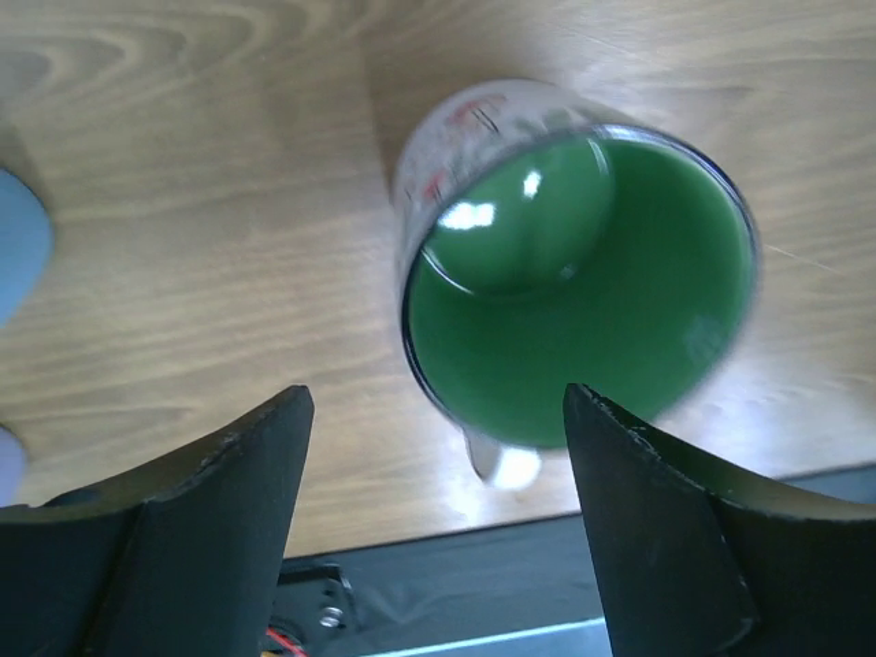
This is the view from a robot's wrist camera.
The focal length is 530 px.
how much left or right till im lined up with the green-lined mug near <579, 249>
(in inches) Right 2.6 inches.
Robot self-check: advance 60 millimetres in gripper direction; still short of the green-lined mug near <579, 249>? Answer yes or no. Yes.
